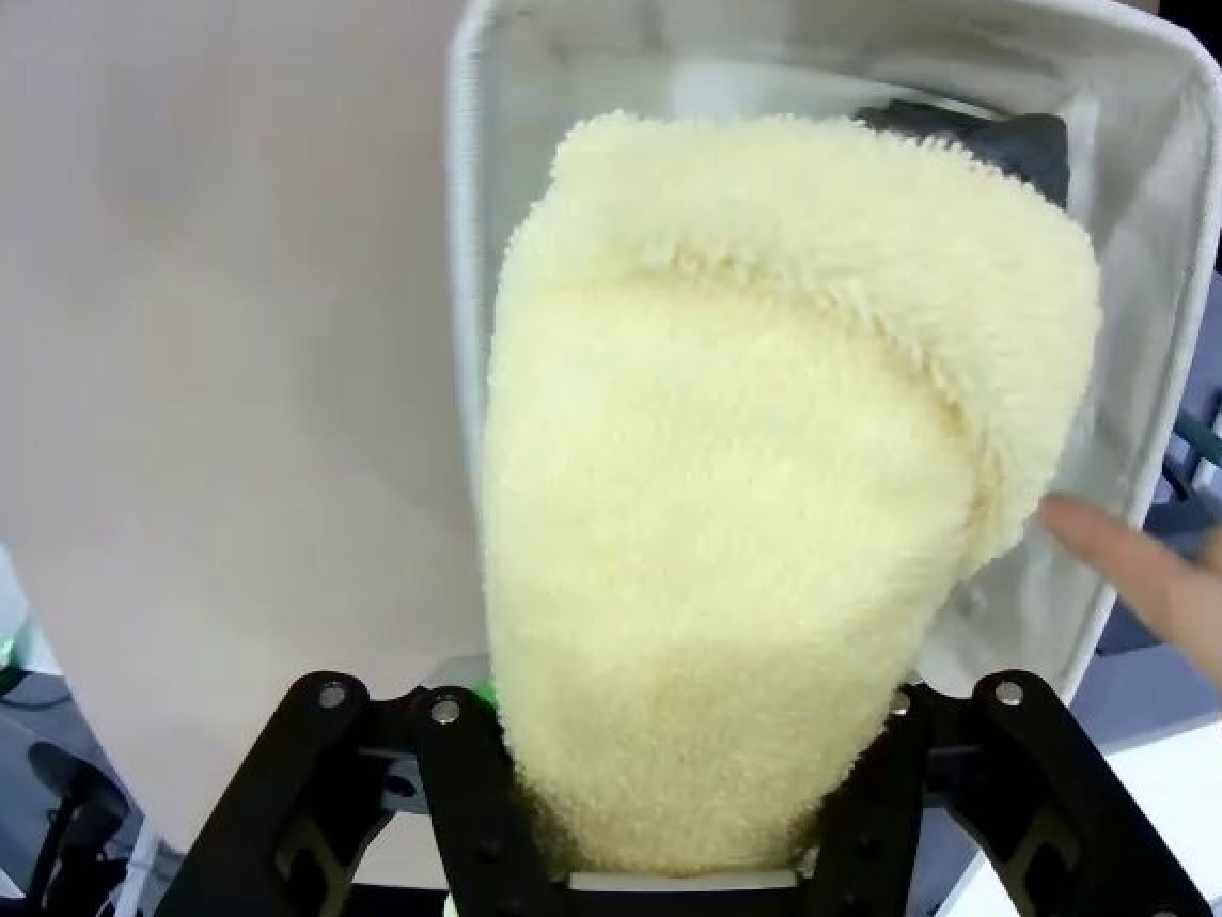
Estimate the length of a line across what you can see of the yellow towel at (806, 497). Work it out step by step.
Actual size ≈ 6.7 cm
Edges: (478, 490), (1036, 502)
Size in the image = √((1036 − 478)² + (502 − 490)²) = 558 px
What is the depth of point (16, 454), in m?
0.29
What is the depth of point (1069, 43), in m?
0.21
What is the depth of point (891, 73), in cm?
26.6
